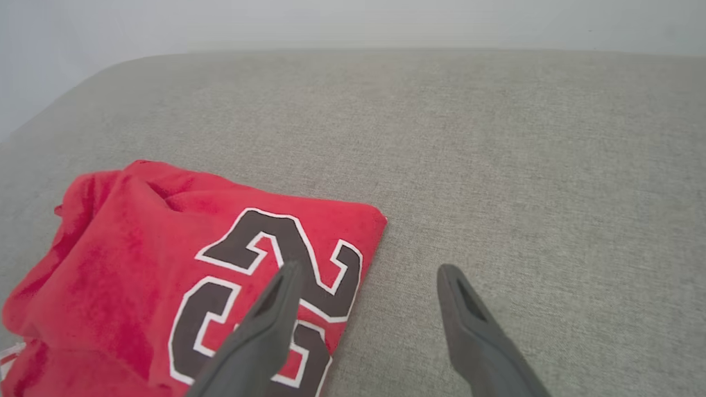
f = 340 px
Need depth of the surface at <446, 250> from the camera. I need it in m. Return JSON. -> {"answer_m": 0.191}
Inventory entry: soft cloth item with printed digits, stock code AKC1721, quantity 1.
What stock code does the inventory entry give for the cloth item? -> Stock code AKC1721
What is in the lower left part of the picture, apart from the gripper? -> It is a folded piece of soft red fabric with large dark numbers outlined in white.
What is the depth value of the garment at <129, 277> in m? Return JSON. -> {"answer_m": 0.182}
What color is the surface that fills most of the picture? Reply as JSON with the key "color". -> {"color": "grey"}
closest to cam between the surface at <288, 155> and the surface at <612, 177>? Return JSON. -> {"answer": "surface at <612, 177>"}
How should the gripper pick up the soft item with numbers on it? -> Pinch a fold and lift gently.
